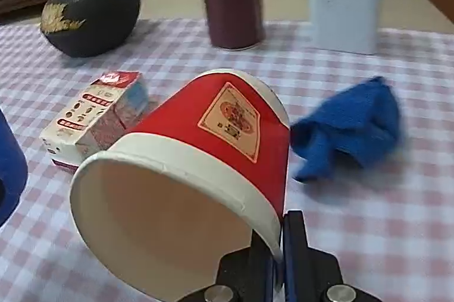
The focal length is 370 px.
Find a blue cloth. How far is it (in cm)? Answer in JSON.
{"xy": [360, 123], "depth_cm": 24.0}
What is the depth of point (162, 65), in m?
0.406
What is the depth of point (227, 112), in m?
0.124
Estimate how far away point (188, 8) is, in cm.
169.6
